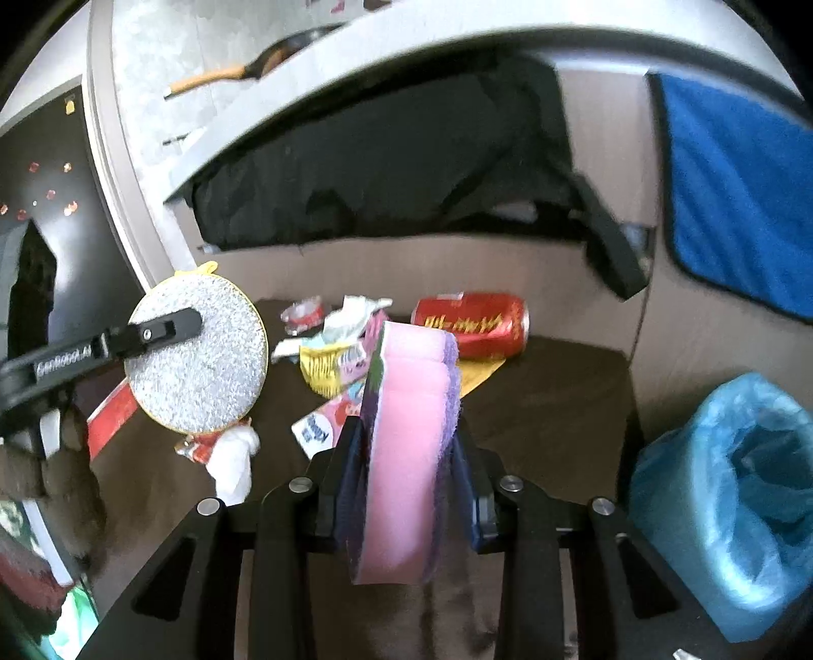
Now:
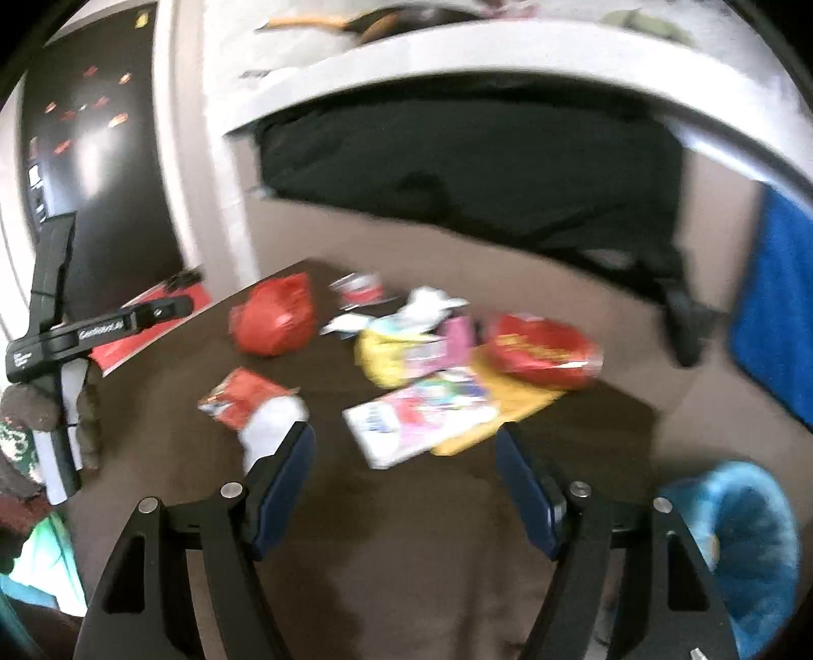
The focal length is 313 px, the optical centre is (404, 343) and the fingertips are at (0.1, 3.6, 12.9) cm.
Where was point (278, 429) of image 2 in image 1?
[236, 455]
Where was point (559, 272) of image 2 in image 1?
[473, 242]
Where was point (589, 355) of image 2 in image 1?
[514, 316]
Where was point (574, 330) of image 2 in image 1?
[500, 295]
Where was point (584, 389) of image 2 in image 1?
[522, 351]
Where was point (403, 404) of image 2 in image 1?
[338, 409]
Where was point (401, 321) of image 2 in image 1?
[330, 333]
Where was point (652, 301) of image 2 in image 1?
[574, 240]
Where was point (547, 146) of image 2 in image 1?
[423, 124]
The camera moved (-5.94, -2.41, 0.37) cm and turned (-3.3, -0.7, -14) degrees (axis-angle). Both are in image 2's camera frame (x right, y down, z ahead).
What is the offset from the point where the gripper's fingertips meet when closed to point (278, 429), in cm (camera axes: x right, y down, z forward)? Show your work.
Match in image 1: (236, 455)
Lens distortion: too large to triangulate
Depth ≈ 22.6 cm
Right of the camera ≈ -9.9 cm
Down from the camera ≈ 6.8 cm
From the fingertips = (right, down, depth) - fingertips = (-9.9, 6.8, 22.6) - (0.1, 3.6, 12.9) = (-10.0, 3.2, 9.7) cm
Between the fingers? no
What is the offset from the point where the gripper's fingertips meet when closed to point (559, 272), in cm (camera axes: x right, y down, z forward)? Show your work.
Match in image 1: (473, 242)
Lens distortion: too large to triangulate
Depth ≈ 27.3 cm
Right of the camera ≈ 15.1 cm
Down from the camera ≈ -6.9 cm
From the fingertips = (right, down, depth) - fingertips = (15.1, -6.9, 27.3) - (0.1, 3.6, 12.9) = (15.0, -10.5, 14.4) cm
Between the fingers? no
